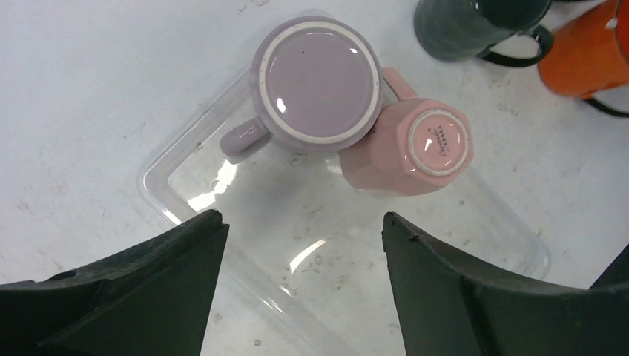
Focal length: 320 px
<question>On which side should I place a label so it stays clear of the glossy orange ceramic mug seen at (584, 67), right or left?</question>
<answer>Left</answer>
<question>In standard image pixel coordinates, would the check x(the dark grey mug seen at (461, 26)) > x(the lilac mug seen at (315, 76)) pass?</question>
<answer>Yes</answer>
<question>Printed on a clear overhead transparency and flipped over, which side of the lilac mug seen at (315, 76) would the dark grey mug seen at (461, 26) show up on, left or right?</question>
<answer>Left</answer>
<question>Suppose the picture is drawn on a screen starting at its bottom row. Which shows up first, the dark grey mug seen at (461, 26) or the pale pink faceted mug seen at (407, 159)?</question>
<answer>The pale pink faceted mug</answer>
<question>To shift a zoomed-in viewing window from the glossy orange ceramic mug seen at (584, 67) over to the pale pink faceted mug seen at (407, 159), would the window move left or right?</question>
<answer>Left</answer>
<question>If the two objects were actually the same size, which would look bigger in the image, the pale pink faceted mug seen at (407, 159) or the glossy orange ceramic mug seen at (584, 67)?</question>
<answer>The pale pink faceted mug</answer>
